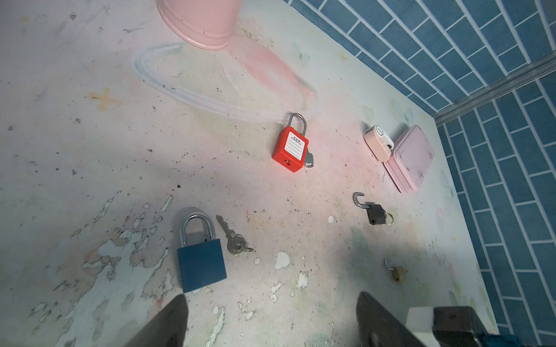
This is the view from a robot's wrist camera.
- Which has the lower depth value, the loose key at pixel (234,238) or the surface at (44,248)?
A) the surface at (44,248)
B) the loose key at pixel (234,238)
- A)
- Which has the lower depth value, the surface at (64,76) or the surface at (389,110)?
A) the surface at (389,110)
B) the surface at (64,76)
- B)
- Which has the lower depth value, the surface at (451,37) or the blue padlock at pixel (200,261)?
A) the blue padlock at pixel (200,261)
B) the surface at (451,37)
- A)
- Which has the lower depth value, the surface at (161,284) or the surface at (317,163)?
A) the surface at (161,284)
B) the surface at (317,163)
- A)
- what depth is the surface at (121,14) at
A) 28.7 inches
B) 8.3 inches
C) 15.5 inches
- B)
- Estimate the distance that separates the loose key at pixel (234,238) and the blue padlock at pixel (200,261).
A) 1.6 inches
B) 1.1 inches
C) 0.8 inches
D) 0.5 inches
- A)
